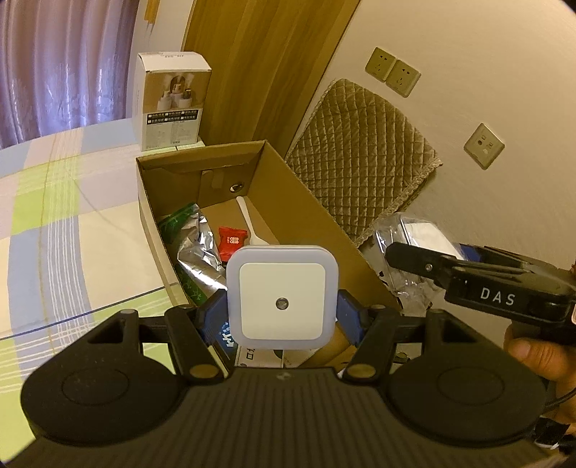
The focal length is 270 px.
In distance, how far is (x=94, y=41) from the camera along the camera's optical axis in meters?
0.802

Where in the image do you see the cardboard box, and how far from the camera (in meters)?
(313, 202), 0.374 meters

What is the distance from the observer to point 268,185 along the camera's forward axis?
1.482 feet

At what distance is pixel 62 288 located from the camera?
0.919ft

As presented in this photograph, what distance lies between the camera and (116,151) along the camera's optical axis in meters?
0.472

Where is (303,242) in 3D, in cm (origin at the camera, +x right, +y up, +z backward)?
(3.1, -1.9, -41.9)

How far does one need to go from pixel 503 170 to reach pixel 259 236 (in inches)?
23.99

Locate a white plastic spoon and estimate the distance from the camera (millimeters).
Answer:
(248, 220), 474 millimeters

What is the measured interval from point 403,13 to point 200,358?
886mm

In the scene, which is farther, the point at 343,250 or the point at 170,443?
the point at 343,250

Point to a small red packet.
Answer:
[232, 242]

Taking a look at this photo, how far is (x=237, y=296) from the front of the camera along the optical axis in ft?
0.473

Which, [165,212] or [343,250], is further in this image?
[165,212]

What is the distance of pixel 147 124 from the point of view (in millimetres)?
453

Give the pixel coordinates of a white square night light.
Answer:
(282, 296)

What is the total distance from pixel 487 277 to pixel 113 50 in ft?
5.060

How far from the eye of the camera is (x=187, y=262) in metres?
0.323

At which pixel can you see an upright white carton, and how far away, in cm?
(171,101), 44.6 cm

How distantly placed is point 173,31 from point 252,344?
0.743 m

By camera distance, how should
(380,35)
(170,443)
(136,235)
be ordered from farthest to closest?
(380,35)
(136,235)
(170,443)

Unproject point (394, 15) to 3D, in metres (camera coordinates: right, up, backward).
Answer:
(0.326, 0.629, -0.551)

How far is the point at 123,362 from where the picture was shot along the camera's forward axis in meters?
0.056
